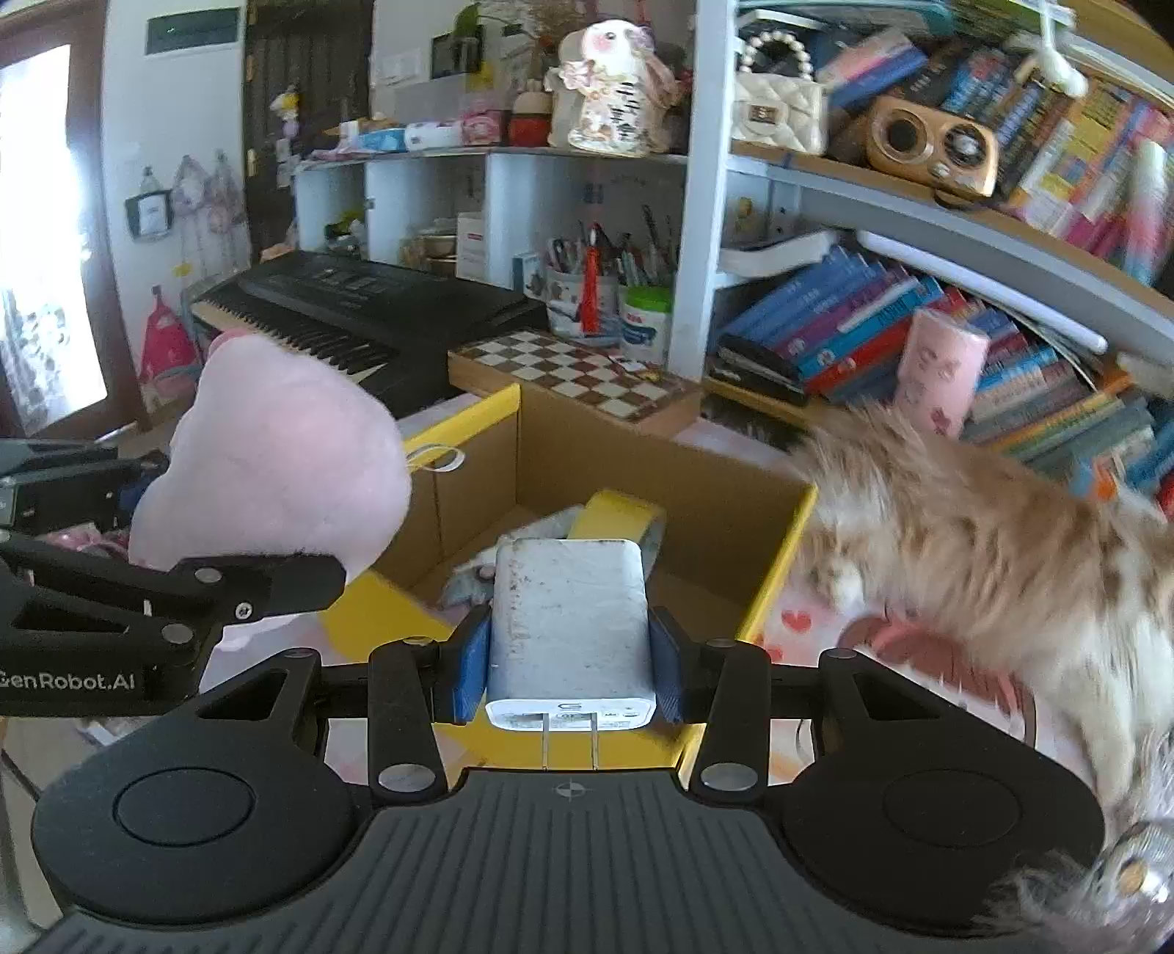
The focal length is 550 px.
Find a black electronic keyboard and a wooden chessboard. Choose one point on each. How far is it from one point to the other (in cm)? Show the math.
Black electronic keyboard: at (385, 326), depth ≈ 77.1 cm
Wooden chessboard: at (650, 398), depth ≈ 56.8 cm
Gap across the image ≈ 38.9 cm
Depth gap = 77.1 − 56.8 = 20.3 cm
Total distance = √(gap across the image² + depth gap²) = √(38.9² + 20.3²) = 43.9 cm
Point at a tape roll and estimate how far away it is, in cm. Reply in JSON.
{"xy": [613, 514], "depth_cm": 34.3}
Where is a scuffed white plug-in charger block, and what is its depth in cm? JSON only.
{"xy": [569, 647], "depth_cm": 12.0}
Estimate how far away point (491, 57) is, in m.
0.897
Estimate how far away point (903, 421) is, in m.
0.410
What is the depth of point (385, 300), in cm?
84.5
